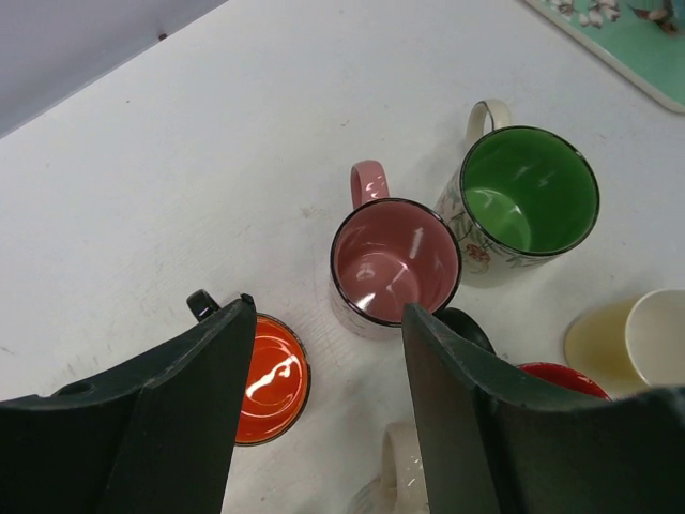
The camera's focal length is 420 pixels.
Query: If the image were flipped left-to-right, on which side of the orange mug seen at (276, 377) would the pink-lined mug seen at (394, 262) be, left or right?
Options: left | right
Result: left
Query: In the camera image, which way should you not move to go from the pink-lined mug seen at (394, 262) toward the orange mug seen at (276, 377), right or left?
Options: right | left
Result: right
